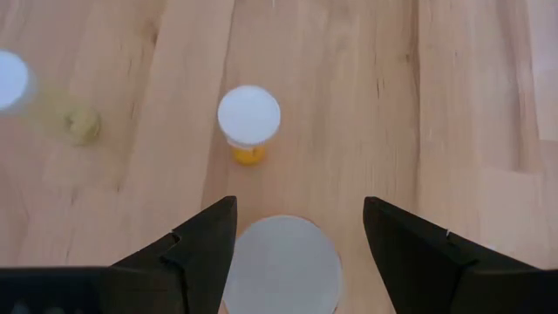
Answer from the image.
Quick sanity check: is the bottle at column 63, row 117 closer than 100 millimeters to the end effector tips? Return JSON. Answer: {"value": false}
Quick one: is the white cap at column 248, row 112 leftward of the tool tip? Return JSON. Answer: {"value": true}
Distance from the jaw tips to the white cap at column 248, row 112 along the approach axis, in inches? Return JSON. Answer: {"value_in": 0.9}
